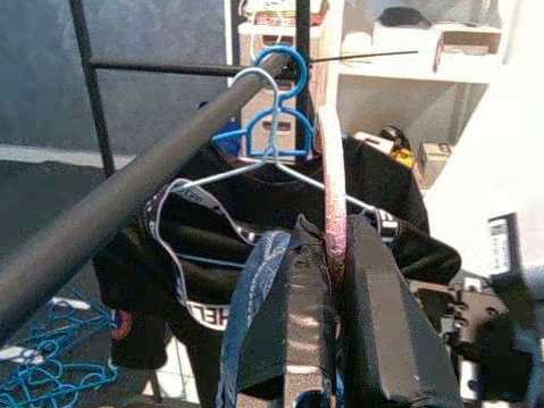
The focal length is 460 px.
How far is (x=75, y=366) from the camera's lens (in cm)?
111.2

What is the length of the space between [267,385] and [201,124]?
236 millimetres

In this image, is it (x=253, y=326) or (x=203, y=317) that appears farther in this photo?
(x=203, y=317)

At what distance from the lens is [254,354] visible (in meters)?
0.068

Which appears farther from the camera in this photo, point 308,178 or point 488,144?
point 488,144

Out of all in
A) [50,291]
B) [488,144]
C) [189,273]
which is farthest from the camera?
[488,144]

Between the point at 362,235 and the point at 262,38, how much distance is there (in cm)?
140.9

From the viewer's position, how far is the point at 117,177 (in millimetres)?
212

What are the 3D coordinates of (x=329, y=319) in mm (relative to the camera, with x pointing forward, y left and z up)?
(72, -9, -18)

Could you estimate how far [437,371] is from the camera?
2.51 inches

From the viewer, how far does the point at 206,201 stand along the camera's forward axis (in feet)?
1.451

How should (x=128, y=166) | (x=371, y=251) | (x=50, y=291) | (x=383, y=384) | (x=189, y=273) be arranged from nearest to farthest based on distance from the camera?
(x=383, y=384) < (x=371, y=251) < (x=50, y=291) < (x=128, y=166) < (x=189, y=273)

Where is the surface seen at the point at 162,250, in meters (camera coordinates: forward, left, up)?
(0.438, 0.103, -0.044)

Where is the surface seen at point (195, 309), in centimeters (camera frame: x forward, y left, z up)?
(45.3, 7.4, -10.3)

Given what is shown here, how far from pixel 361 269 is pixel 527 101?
4.159 ft

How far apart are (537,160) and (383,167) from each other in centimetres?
69.8

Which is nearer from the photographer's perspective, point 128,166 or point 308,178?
point 128,166

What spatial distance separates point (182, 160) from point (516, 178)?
107.0 cm

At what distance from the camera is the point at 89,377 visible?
3.565 feet

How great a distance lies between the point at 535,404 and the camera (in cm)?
22.7

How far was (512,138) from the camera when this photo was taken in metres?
1.137

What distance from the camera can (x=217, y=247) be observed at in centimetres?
44.9

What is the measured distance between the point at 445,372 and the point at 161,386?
3.527 ft
